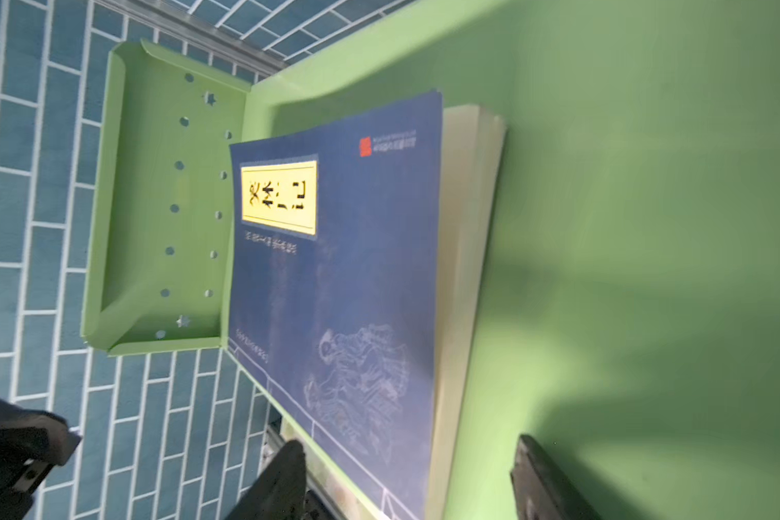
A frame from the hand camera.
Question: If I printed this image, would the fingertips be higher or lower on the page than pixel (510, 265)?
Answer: lower

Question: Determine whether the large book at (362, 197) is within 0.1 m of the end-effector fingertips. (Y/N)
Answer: Y

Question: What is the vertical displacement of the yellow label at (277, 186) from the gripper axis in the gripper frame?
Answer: 0.038 m up

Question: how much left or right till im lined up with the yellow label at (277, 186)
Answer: 0.062 m left

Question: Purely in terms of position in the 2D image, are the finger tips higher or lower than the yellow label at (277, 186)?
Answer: lower

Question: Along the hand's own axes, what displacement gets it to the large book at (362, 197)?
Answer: 0.013 m left, then 0.050 m up, then 0.057 m forward

